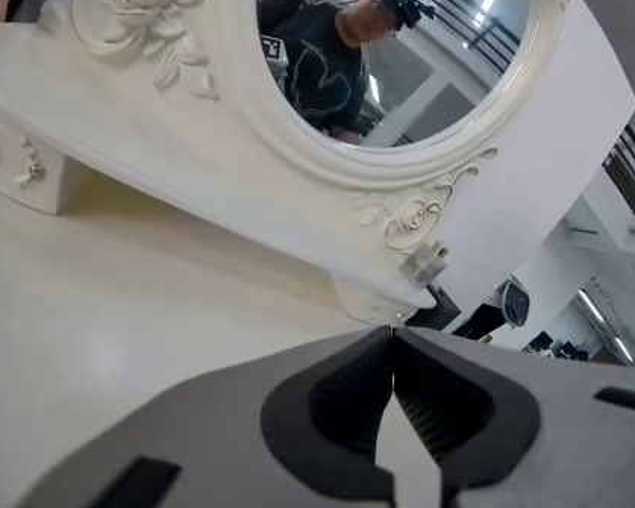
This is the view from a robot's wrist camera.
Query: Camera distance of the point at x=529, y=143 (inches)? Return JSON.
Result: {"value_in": 12.7}
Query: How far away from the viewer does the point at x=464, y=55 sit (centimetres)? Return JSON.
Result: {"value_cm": 169.1}
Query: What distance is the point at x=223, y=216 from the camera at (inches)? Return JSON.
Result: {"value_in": 8.0}
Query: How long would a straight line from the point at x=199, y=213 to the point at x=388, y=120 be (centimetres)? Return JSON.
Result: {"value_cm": 299.9}
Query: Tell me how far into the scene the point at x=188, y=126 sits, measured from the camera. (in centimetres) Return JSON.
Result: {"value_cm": 23.5}
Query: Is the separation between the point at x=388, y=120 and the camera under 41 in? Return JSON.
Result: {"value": false}
